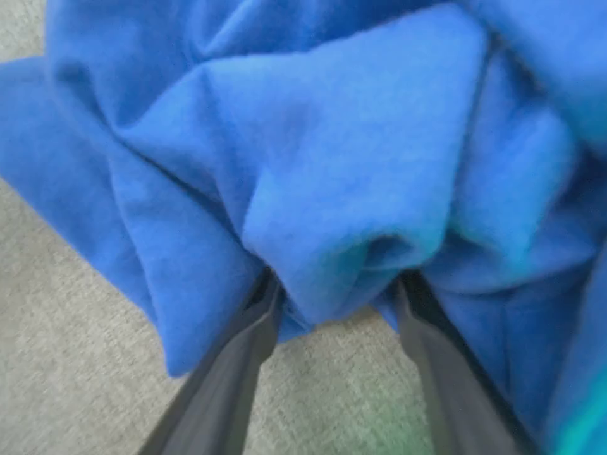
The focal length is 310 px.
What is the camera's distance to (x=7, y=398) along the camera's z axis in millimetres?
115

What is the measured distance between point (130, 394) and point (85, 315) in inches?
1.23

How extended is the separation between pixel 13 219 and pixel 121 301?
5.5 cm

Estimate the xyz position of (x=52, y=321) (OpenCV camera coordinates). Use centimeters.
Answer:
(-8.6, 3.2, 11.5)

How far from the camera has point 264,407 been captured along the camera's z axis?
94 mm

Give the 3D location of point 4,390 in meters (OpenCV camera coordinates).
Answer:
(-0.105, 0.057, 0.116)

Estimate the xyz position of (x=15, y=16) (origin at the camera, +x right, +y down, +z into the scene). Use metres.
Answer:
(-0.123, -0.090, 0.139)

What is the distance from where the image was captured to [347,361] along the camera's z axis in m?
0.091

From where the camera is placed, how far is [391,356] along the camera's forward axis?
90mm

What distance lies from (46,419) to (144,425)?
38 mm

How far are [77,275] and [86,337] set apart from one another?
0.022 metres

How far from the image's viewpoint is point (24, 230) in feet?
0.403

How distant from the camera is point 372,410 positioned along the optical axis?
3.45 inches

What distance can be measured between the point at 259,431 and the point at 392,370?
0.043 meters

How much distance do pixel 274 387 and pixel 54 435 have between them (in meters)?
0.079

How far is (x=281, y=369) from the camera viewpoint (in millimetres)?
94

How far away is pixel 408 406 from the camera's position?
0.283 ft

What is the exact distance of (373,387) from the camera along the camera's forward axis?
89 millimetres
